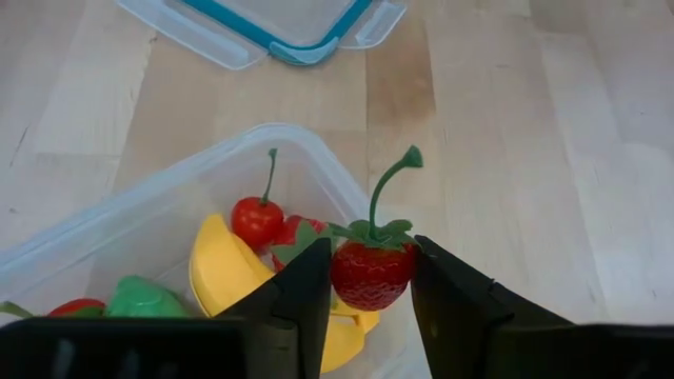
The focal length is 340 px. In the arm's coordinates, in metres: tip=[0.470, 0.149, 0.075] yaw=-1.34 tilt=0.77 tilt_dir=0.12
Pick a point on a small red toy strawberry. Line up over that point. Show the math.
Small red toy strawberry: pixel (371, 271)
Spot straight below the gripper: (371, 252)
Gap right in the image ≈ -0.003 m
Gap up in the image ≈ -0.009 m
Image right, in the arm's axes = (cos(yaw), sin(yaw)) = (cos(-1.34), sin(-1.34)) = (0.229, -0.973)
Image up, in the arm's axes = (-sin(yaw), cos(yaw)) = (0.973, 0.229)
Move = gap right · image right + gap up · image up = -0.003 · (0.229, -0.973) + (-0.009) · (0.973, 0.229) = (-0.009, 0.001) m
Goal = tip + move = (0.470, 0.149) + (-0.009, 0.001) = (0.461, 0.150) m
Length of the move = √((-0.009)² + 0.001²) = 0.009 m
Already lined up (within 0.02 m)? 0.009 < 0.02, so yes
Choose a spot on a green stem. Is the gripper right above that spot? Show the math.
Green stem: pixel (268, 186)
Spot straight below the gripper: (371, 252)
Gap right in the image ≈ -0.041 m
Gap up in the image ≈ 0.045 m
Image right, in the arm's axes = (cos(yaw), sin(yaw)) = (cos(-1.34), sin(-1.34)) = (0.229, -0.973)
Image up, in the arm's axes = (-sin(yaw), cos(yaw)) = (0.973, 0.229)
Move = gap right · image right + gap up · image up = -0.041 · (0.229, -0.973) + 0.045 · (0.973, 0.229) = (0.034, 0.050) m
Goal = tip + move = (0.470, 0.149) + (0.034, 0.050) = (0.504, 0.199) m
Length of the move = √(0.034² + 0.050²) = 0.060 m
Lined up (within 0.02 m)? 0.060 ≥ 0.02, so no
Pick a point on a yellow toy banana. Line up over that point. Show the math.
Yellow toy banana: pixel (228, 276)
Spot straight below the gripper: (371, 252)
Gap right in the image ≈ -0.053 m
Gap up in the image ≈ -0.001 m
Image right, in the arm's axes = (cos(yaw), sin(yaw)) = (cos(-1.34), sin(-1.34)) = (0.229, -0.973)
Image up, in the arm's axes = (-sin(yaw), cos(yaw)) = (0.973, 0.229)
Move = gap right · image right + gap up · image up = -0.053 · (0.229, -0.973) + (-0.001) · (0.973, 0.229) = (-0.013, 0.051) m
Goal = tip + move = (0.470, 0.149) + (-0.013, 0.051) = (0.457, 0.200) m
Length of the move = √((-0.013)² + 0.051²) = 0.053 m
Already lined up (within 0.02 m)? 0.053 ≥ 0.02, so no
